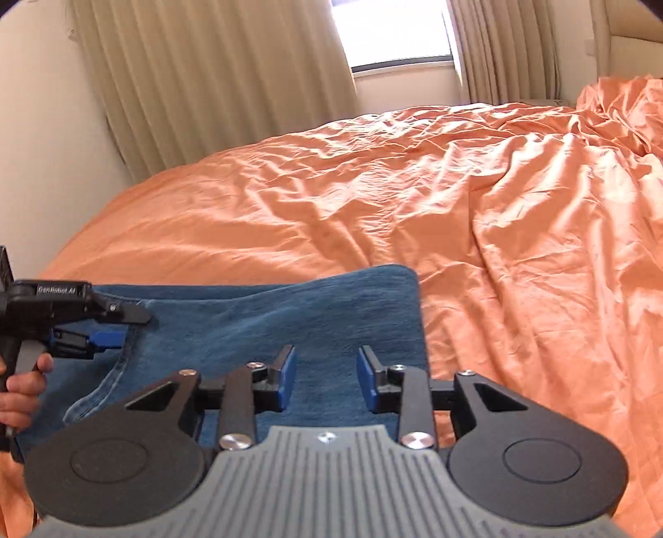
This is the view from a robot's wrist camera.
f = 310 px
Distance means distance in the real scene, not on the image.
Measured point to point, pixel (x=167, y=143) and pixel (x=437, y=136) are 61.5 inches apart.
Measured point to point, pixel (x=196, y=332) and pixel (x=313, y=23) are 58.8 inches apart.
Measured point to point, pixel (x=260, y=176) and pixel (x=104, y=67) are 65.5 inches apart.
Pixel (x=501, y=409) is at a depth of 2.8 inches.
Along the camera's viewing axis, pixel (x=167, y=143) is 58.5 inches out.
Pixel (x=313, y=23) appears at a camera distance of 42.8 inches.
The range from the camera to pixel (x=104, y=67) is 44.8 inches.
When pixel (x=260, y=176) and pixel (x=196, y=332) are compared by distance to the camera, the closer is pixel (x=196, y=332).
